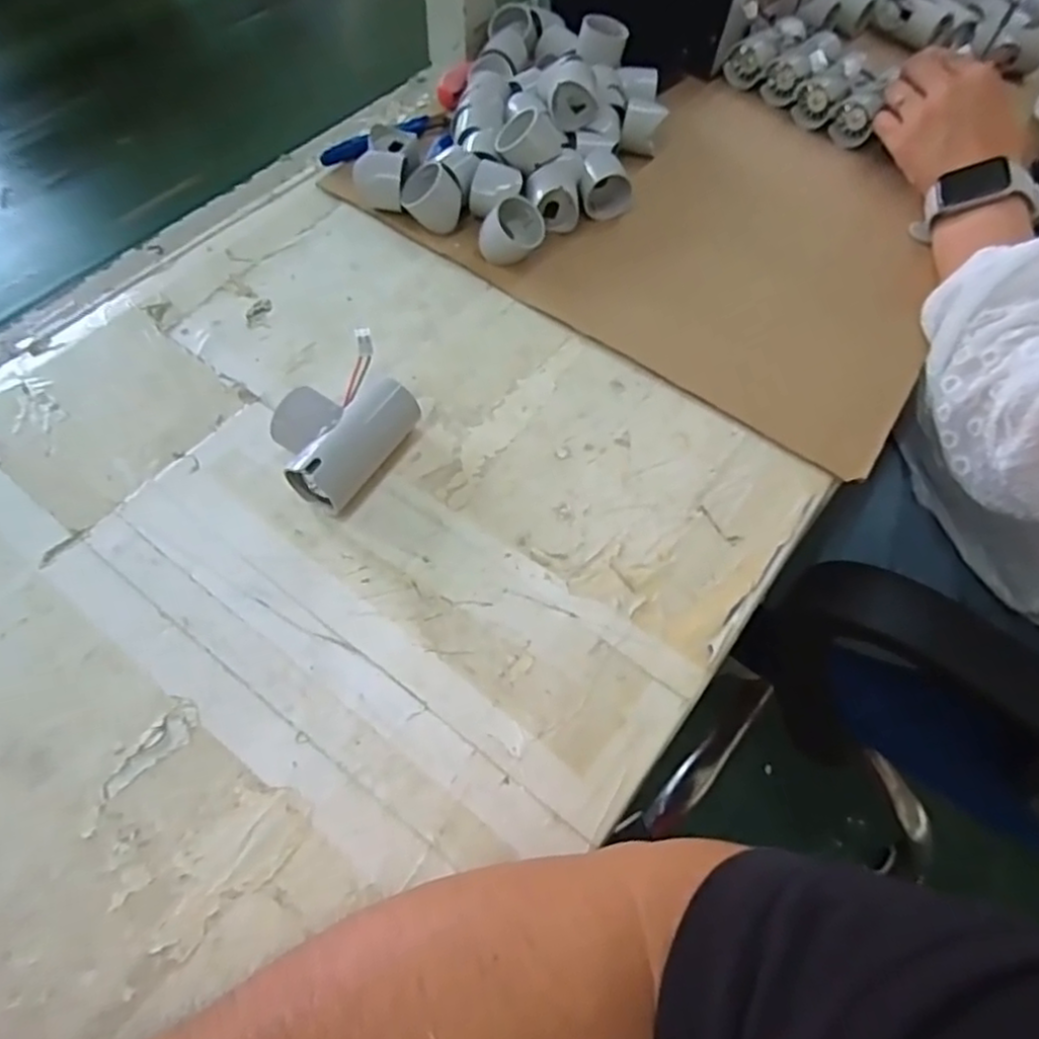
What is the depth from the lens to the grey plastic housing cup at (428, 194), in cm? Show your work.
Edge pixels: (433, 162), (433, 233)
Real size parallel to the image plane ≈ 4.8 cm
Size in the image = 233 − 162 = 71 px
Focal length ≈ 700 px
Distance = focal length × real size / size in the image = 700 × 4.8 / 71 = 47.3 cm
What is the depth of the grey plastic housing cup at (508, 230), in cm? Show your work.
Edge pixels: (512, 195), (511, 265)
Real size parallel to the image plane ≈ 4.4 cm
Size in the image = √((512 − 511)² + (265 − 195)²) = 70 px
Distance = focal length × real size / size in the image = 700 × 4.4 / 70 = 44.0 cm
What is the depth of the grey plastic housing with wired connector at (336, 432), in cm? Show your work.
Edge pixels: (292, 489), (399, 382)
Real size parallel to the image plane ≈ 8.1 cm
Size in the image = √((399 − 292)² + (489 − 382)²) = 151 px
Distance = focal length × real size / size in the image = 700 × 8.1 / 151 = 37.5 cm
